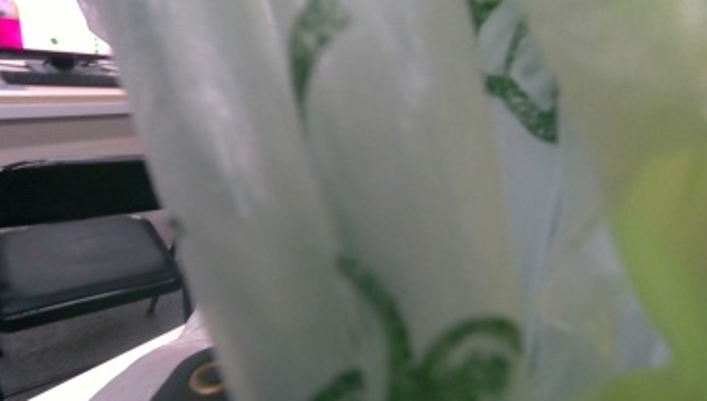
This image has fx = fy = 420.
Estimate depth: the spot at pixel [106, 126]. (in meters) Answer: 1.481
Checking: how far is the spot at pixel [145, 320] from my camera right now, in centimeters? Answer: 151.5
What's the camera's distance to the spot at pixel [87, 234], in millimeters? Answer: 1209
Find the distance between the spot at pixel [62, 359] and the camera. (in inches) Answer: 51.3
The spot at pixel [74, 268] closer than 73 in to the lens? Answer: Yes
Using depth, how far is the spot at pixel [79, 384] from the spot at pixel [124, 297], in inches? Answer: 23.9
